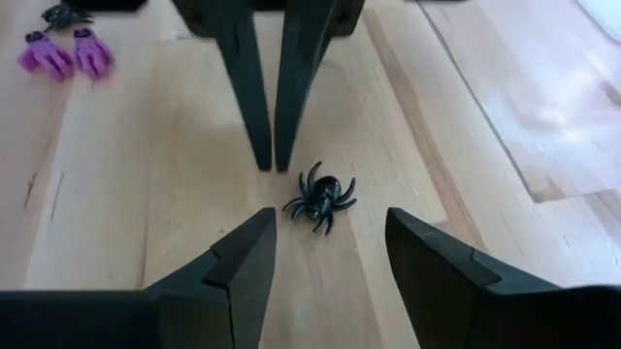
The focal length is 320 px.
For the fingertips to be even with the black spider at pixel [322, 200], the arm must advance 3cm.
